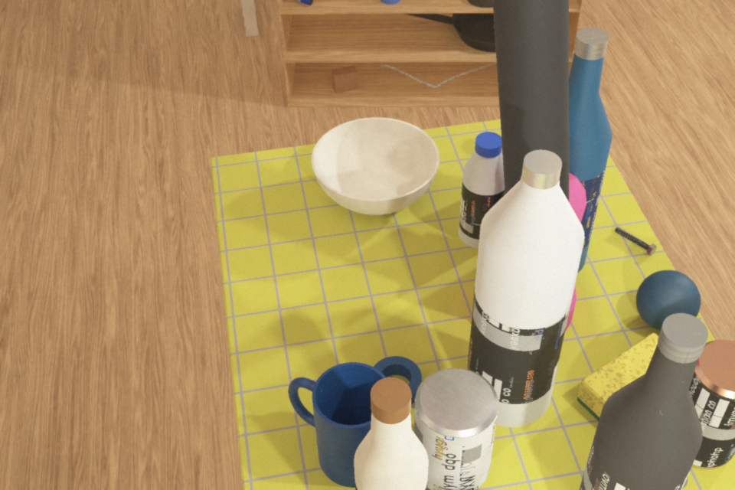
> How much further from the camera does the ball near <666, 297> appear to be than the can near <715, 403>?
0.15 metres
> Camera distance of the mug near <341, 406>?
0.90 metres
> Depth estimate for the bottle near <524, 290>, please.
0.78 metres
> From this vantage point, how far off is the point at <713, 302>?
2.16 metres
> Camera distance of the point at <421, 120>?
2.65 metres
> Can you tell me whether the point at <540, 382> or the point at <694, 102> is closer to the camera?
The point at <540, 382>
